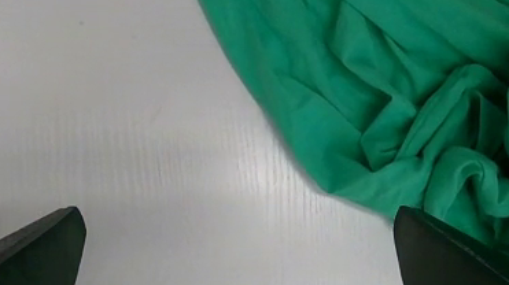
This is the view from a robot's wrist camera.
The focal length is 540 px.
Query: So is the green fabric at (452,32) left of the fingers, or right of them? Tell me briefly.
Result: That's right.
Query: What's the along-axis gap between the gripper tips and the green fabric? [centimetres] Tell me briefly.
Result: About 18.6 centimetres along the axis.
